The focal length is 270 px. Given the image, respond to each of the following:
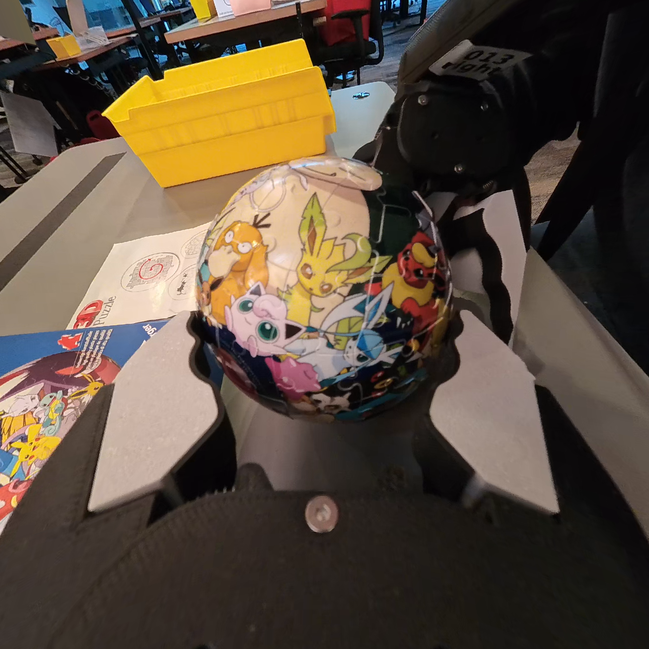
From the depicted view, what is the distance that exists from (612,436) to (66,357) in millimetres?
330

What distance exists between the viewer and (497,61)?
135 mm

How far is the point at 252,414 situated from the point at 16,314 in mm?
308

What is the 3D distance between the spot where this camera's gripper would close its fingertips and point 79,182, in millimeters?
627

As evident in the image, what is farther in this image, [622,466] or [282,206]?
[622,466]

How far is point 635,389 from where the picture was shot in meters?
0.163

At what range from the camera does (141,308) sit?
0.880 ft

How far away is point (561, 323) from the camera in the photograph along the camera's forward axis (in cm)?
19.6

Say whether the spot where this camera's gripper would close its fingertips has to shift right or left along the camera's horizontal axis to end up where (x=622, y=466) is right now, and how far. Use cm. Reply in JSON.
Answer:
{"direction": "right", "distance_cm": 15.5}

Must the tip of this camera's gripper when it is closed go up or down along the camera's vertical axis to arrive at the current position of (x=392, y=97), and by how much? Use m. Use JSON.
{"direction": "up", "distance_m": 0.437}

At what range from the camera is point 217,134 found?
0.377 metres

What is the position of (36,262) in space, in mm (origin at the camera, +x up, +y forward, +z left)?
(81, 352, 372)

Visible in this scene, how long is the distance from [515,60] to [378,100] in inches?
20.07

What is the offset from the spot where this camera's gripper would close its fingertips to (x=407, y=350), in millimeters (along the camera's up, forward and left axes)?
(-20, -43, -30)

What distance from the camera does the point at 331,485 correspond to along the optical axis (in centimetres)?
15.6

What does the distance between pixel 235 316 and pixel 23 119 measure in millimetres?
3849

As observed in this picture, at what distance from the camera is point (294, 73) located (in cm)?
33.2

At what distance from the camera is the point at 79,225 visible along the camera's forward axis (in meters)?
0.397

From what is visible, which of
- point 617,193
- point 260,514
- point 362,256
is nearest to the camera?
point 260,514

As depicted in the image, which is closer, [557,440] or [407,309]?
[557,440]

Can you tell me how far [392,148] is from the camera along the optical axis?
155 millimetres

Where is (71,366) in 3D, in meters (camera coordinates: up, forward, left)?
(-0.026, 0.171, 0.159)

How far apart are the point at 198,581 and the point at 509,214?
0.216 m

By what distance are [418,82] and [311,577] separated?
21.9 centimetres

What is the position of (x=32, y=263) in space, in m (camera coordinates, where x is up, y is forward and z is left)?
(0.079, 0.352, 0.377)

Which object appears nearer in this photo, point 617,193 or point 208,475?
point 208,475

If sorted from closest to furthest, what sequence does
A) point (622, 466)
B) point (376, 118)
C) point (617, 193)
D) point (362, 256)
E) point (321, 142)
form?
point (362, 256)
point (622, 466)
point (617, 193)
point (321, 142)
point (376, 118)
